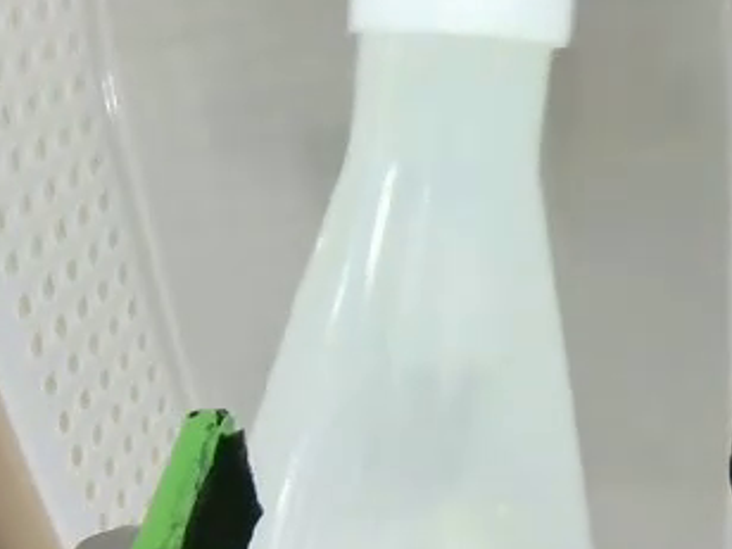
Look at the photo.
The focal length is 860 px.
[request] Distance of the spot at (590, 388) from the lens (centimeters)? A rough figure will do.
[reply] roughly 26 cm
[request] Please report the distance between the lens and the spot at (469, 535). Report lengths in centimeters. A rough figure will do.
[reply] roughly 19 cm
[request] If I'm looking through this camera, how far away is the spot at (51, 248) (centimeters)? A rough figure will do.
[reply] roughly 23 cm
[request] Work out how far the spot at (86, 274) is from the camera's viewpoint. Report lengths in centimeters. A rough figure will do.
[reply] roughly 25 cm
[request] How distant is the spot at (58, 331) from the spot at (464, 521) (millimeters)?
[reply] roughly 125 mm
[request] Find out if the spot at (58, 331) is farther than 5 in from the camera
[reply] yes
